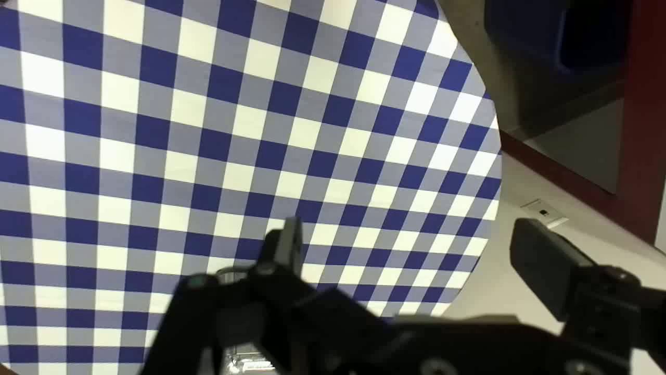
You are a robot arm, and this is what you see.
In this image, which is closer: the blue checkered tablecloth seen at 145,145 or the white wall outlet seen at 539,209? The blue checkered tablecloth.
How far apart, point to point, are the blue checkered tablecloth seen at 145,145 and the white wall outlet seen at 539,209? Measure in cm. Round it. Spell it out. One hundred twelve centimetres.
